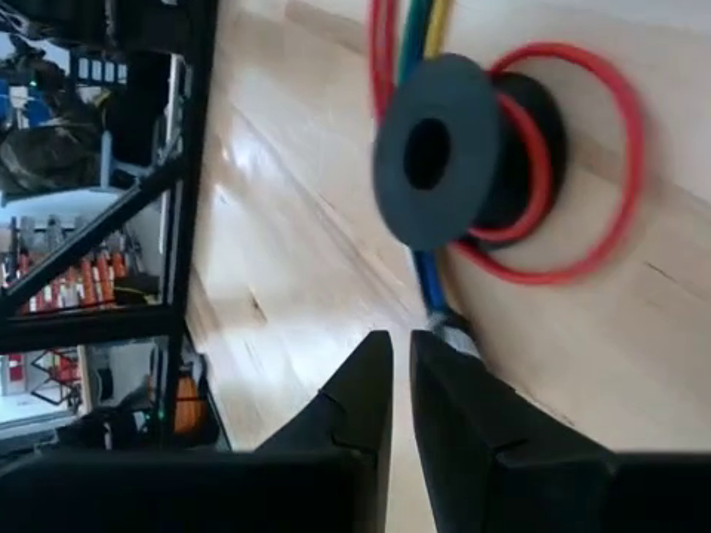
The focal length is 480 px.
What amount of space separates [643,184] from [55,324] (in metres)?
0.622

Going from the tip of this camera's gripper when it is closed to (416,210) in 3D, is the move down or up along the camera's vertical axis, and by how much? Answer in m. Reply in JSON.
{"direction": "up", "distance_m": 0.038}

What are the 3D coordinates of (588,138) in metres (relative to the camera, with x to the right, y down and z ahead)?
(0.075, -0.041, 0.152)

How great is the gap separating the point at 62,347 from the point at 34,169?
1.914 m

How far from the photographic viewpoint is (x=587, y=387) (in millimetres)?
157

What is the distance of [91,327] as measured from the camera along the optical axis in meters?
0.592

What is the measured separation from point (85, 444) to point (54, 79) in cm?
174.9

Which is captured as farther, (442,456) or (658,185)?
(658,185)

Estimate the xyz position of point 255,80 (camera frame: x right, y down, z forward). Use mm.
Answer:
(-82, -152, 391)

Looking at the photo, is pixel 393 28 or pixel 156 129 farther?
pixel 156 129

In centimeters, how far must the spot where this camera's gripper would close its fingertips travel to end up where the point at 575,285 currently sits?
8.1

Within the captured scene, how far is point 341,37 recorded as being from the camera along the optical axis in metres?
0.275

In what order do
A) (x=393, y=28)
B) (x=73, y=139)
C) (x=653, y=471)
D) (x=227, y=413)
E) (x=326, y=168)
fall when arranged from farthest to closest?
(x=73, y=139) > (x=227, y=413) > (x=326, y=168) > (x=393, y=28) > (x=653, y=471)

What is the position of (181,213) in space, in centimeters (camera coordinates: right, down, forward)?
(-20.5, -6.2, 56.6)

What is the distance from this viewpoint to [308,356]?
0.335 m

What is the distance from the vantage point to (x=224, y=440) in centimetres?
53.0

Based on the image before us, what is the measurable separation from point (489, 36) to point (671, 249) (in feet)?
0.345

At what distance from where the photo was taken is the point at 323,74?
0.296 meters

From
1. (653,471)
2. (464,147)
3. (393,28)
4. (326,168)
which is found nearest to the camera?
(653,471)

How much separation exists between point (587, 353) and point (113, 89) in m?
2.193

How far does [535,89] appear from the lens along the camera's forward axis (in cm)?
16.5

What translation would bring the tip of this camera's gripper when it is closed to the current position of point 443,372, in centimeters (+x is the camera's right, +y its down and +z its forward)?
(0.4, 0.1, -2.6)

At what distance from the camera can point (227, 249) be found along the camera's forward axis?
47.9 centimetres

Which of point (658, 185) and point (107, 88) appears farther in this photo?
point (107, 88)

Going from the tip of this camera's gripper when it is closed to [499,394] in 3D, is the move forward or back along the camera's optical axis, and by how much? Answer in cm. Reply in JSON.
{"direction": "back", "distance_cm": 3.8}

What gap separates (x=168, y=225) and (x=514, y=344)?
53.4 cm

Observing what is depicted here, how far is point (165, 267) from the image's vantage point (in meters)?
0.651
